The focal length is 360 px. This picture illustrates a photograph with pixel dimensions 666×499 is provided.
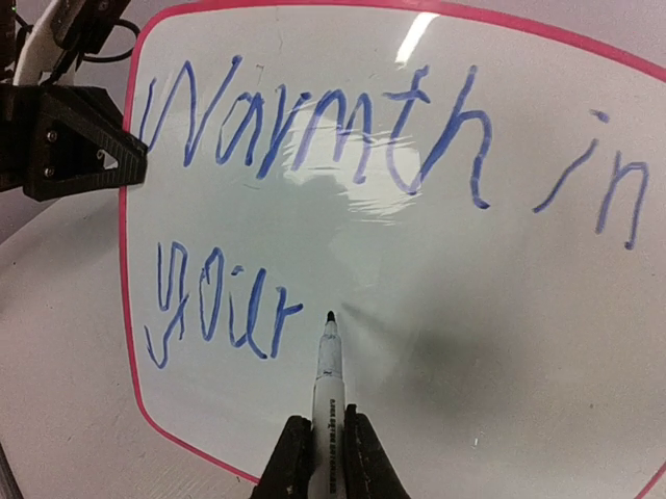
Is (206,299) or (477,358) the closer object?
(477,358)

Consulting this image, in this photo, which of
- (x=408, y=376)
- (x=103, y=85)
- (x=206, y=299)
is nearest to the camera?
(x=408, y=376)

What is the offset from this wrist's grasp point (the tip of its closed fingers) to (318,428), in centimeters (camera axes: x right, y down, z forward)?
(-0.4, -0.2, -0.4)

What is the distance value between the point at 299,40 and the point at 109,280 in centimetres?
34.7

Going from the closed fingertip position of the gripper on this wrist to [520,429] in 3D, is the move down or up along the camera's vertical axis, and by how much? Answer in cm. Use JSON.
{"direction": "down", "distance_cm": 3.3}

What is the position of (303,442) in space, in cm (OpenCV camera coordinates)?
(-0.5, 4.7, 7.9)

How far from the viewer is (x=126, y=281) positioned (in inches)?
7.67

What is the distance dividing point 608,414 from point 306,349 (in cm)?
15.2

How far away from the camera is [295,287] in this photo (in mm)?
157

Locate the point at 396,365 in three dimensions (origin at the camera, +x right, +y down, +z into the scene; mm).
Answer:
(32, 50, 150)

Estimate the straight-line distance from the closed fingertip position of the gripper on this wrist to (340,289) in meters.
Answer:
0.066

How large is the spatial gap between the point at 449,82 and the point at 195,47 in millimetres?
117

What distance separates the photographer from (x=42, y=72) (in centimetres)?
15.7

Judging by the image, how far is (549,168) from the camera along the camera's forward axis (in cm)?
11.1

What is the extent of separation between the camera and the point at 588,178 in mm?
106

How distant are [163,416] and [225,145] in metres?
0.192

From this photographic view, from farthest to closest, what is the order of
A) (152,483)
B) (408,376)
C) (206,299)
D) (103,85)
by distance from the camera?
(103,85)
(152,483)
(206,299)
(408,376)

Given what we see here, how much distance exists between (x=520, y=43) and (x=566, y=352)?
0.125 m

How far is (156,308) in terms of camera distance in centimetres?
19.1

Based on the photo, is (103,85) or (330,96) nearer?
(330,96)

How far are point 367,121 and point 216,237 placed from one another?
0.087 m

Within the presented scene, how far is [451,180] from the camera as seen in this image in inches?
4.91

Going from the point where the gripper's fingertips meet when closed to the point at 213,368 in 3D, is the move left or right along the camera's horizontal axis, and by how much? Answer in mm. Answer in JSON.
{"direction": "left", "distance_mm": 64}

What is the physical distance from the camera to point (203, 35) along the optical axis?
14.2cm

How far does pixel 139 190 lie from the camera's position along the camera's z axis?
0.574 feet

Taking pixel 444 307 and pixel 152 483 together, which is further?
pixel 152 483

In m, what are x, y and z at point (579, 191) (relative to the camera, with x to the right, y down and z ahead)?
(0.094, -0.022, 0.109)
